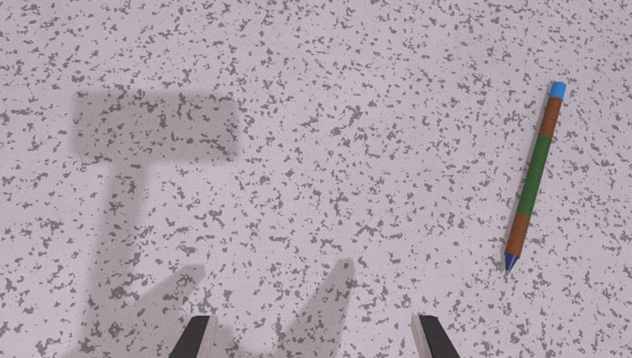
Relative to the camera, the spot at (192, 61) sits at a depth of 8.4 in.
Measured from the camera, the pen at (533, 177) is 8.4 in away.
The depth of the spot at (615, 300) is 8.2 in.
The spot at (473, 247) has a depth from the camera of 8.1 in.
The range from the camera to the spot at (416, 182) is 8.3 in.
